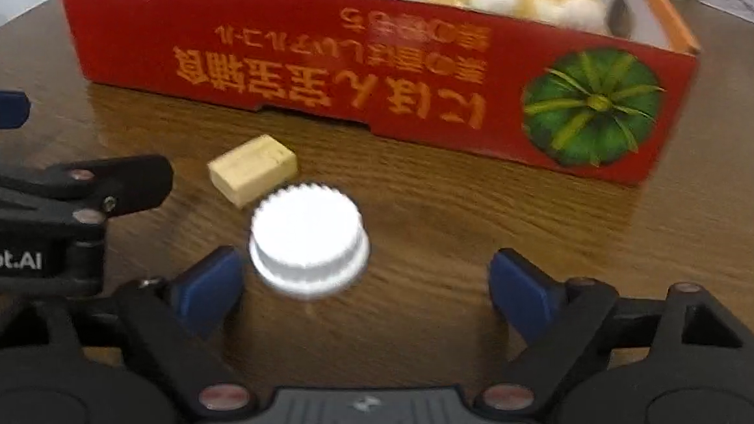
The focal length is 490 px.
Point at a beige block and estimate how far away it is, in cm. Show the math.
Position in the image: (251, 169)
Opposite edges: (217, 190), (288, 148)
Size in the image = sqrt((288 - 217)^2 + (190 - 148)^2) = 82 px
True size ≈ 3.5 cm
Distance from the camera = focal length * true size / size in the image = 490 * 3.5 / 82 = 20.9 cm
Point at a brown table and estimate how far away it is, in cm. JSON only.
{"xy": [725, 255], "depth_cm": 16.7}
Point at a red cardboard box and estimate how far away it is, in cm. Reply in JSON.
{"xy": [368, 67], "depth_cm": 20.6}
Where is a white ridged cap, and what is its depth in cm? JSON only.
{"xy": [309, 250], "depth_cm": 15.3}
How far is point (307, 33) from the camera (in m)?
0.20
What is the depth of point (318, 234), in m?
0.16
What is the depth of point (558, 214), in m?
0.19
